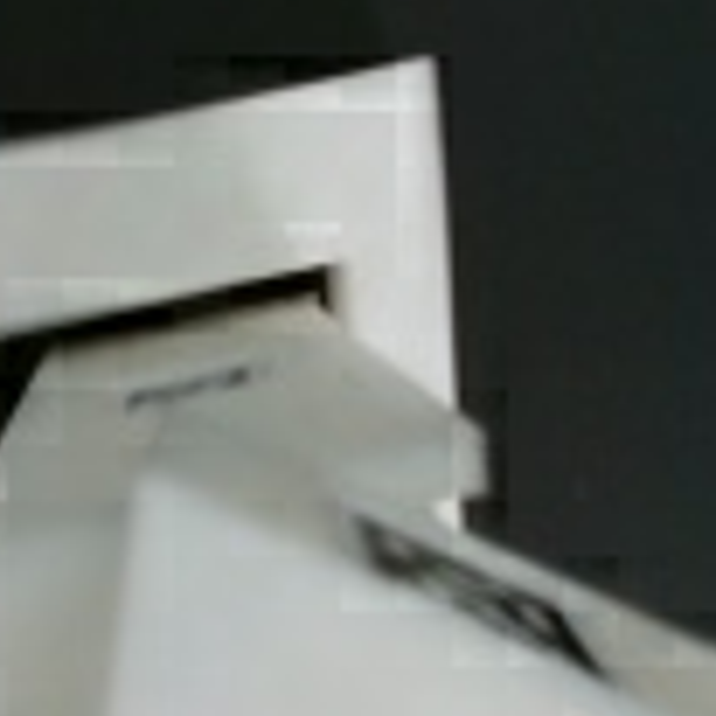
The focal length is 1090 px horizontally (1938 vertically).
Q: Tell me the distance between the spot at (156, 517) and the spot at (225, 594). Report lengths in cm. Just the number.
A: 0.6
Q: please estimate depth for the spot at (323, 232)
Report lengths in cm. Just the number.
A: 22.0
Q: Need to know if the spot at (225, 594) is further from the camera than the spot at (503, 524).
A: no
